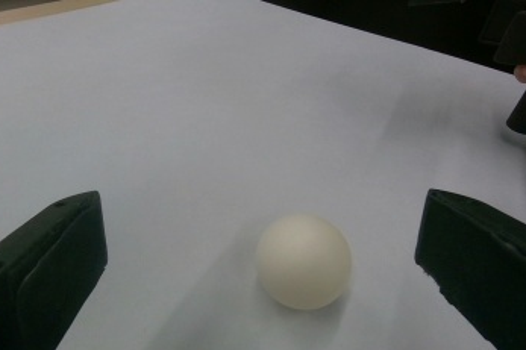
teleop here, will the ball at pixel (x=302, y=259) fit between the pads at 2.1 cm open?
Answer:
nope
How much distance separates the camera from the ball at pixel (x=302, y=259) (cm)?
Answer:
13 cm.
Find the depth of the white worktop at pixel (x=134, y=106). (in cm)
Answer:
Around 25 cm.
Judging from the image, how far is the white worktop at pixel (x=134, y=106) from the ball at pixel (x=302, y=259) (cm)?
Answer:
The distance is about 18 cm.
